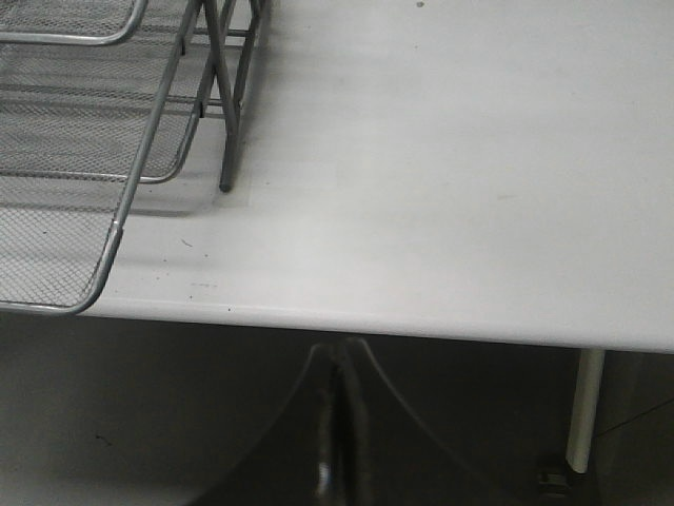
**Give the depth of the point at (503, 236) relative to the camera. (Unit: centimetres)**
about 42.8 centimetres

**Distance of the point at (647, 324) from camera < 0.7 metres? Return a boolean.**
true

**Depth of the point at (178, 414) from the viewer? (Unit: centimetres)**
about 98.6 centimetres

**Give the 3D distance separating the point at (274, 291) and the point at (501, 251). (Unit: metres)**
about 0.186 metres

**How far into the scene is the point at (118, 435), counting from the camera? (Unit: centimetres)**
about 100.1 centimetres

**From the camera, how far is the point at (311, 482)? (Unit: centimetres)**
about 6.5 centimetres

